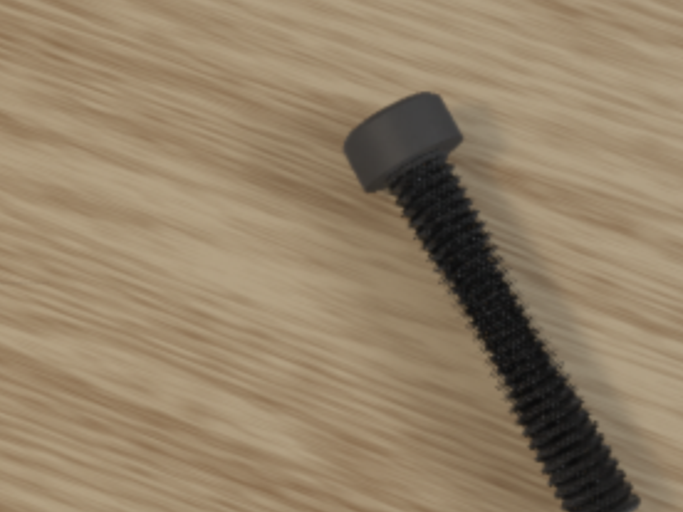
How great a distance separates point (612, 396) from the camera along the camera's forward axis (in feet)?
0.983

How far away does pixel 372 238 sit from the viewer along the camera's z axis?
0.990 ft

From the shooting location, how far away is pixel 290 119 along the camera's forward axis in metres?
0.306

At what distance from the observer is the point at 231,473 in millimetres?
284

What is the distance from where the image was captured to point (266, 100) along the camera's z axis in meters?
0.307

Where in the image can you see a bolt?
(451, 231)

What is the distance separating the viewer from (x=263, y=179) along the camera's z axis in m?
0.302

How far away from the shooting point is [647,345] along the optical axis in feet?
0.996

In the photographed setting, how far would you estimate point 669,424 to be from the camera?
300mm
